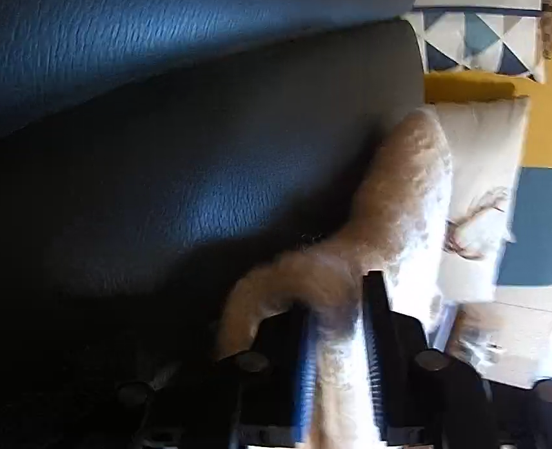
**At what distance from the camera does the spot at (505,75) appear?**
Approx. 58.5 cm.

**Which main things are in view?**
Leather seat, fluffy soft object, printed cushion, gripper jaws

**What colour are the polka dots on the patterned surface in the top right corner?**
It has no polka dots; it is patterned with triangles.

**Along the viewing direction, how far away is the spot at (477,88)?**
Approx. 61.1 cm.

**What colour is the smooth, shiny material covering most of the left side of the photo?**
It is black, with a bluish sheen where light hits it.

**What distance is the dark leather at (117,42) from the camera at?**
Approx. 7.5 cm.

